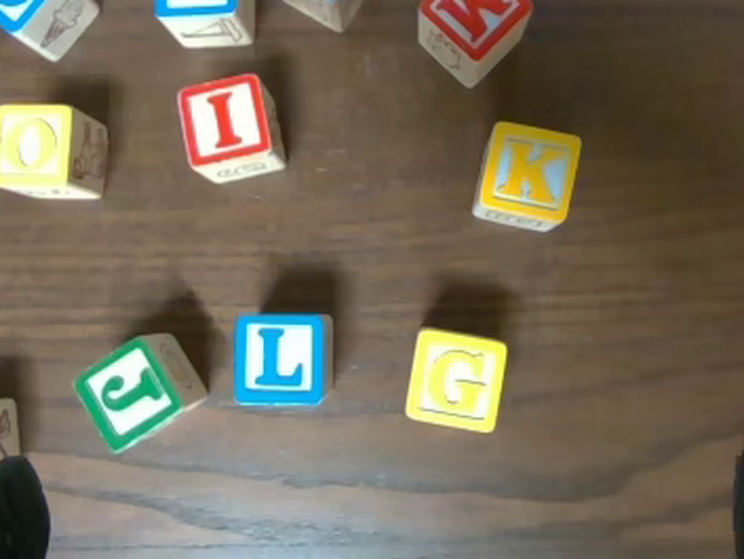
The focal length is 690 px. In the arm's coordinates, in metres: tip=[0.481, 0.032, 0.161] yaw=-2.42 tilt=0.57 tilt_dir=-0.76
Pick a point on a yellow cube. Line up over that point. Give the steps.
Yellow cube: pixel (458, 359)
Spot straight below the gripper: (398, 405)
Offset right in the image ≈ 0.021 m
Offset up in the image ≈ 0.018 m
Image right, in the arm's axes = (cos(yaw), sin(yaw)) = (cos(-2.42), sin(-2.42)) = (-0.751, -0.661)
Image up, in the arm's axes = (-sin(yaw), cos(yaw)) = (0.661, -0.751)
Move = offset right * image right + offset up * image up = 0.021 * (-0.751, -0.661) + 0.018 * (0.661, -0.751) = (-0.004, -0.027) m
Target = tip + move = (0.481, 0.032) + (-0.004, -0.027) = (0.477, 0.005) m
Distance to move = sqrt((-0.004)^2 + (-0.027)^2) = 0.027 m
Lined up before the move (within 0.02 m)? 0.027 >= 0.02, so no
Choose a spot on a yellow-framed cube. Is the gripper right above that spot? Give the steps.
Yellow-framed cube: pixel (51, 144)
Spot straight below the gripper: (398, 405)
Offset right in the image ≈ -0.124 m
Offset up in the image ≈ 0.093 m
Image right, in the arm's axes = (cos(yaw), sin(yaw)) = (cos(-2.42), sin(-2.42)) = (-0.751, -0.661)
Image up, in the arm's axes = (-sin(yaw), cos(yaw)) = (0.661, -0.751)
Move = offset right * image right + offset up * image up = -0.124 * (-0.751, -0.661) + 0.093 * (0.661, -0.751) = (0.155, 0.012) m
Target = tip + move = (0.481, 0.032) + (0.155, 0.012) = (0.636, 0.044) m
Distance to move = sqrt(0.155^2 + 0.012^2) = 0.155 m
Lined up (within 0.02 m)? 0.155 >= 0.02, so no
